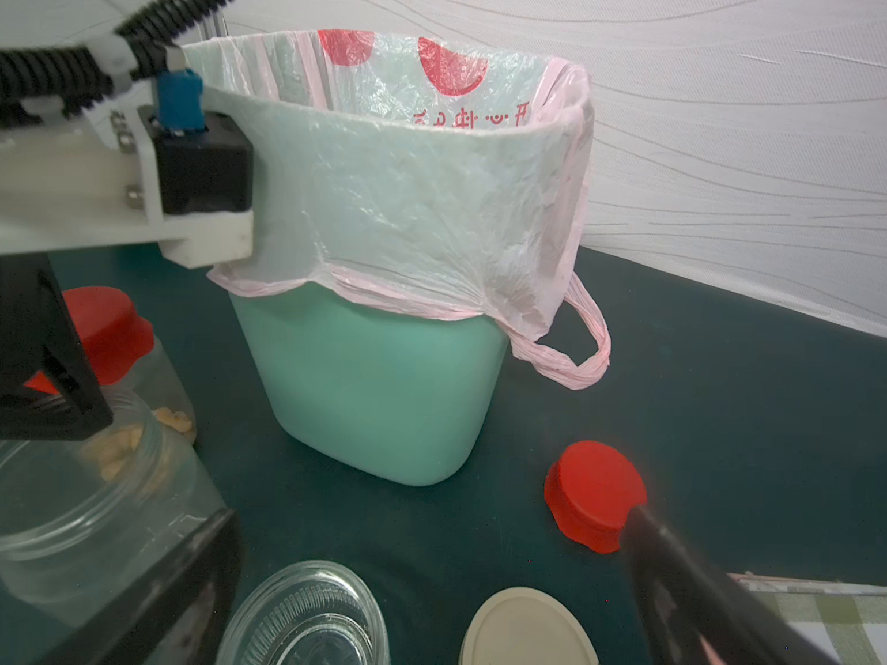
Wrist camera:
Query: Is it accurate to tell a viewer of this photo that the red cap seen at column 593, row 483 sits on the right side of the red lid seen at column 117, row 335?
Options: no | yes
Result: yes
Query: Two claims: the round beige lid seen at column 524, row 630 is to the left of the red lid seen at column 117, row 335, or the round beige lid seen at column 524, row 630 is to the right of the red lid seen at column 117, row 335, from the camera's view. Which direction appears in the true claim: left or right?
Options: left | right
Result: right
